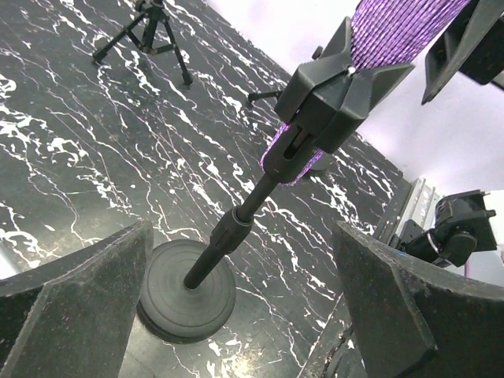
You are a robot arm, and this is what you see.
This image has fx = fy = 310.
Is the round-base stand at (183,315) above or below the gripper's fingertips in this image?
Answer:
below
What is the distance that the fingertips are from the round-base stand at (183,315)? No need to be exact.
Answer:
8 inches
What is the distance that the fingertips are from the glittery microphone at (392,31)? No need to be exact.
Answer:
5 inches
